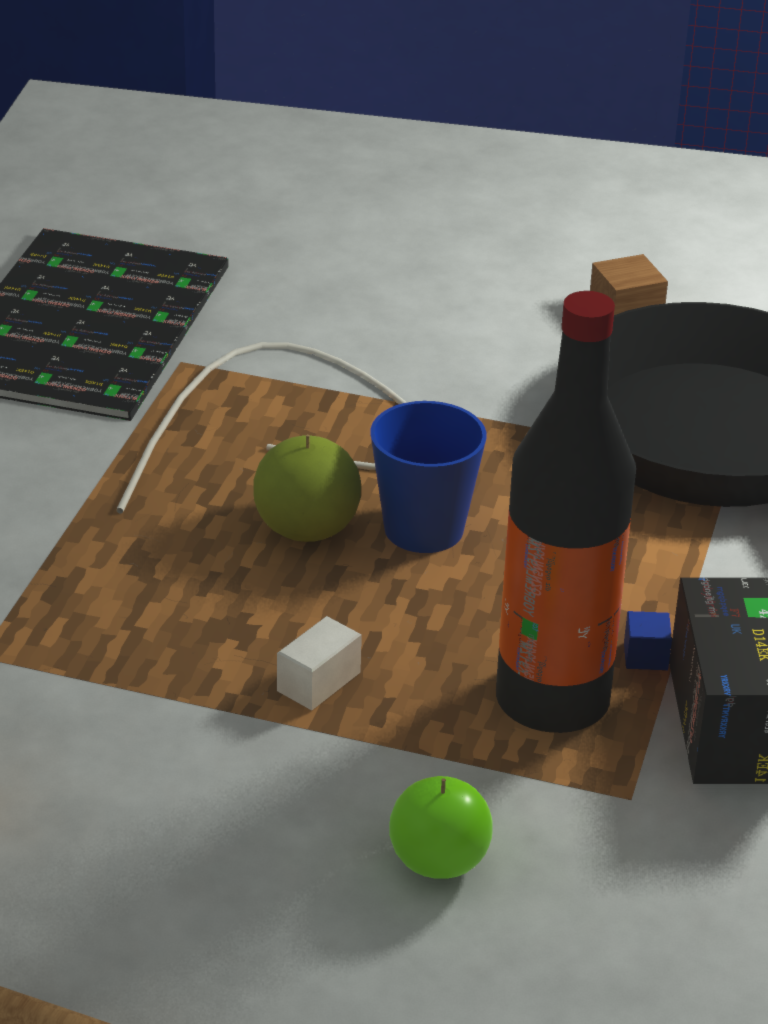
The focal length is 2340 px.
the bottle at (567, 538) depth (from camera) ... 143 cm
the book at (97, 320) → the bottle at (567, 538) length ... 60 cm
depth reading for the spot at pixel (747, 688) ... 145 cm
spatial distance the block at (319, 663) to the spot at pixel (748, 767) ... 28 cm
the block at (319, 663) distance from lens ... 151 cm
